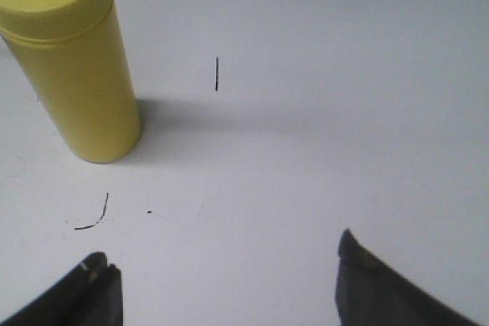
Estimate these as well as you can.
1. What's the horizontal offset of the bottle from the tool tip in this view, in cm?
8.3 centimeters left.
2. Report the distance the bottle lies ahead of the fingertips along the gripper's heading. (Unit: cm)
11.8 centimeters.
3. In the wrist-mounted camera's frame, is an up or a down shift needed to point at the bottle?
Up.
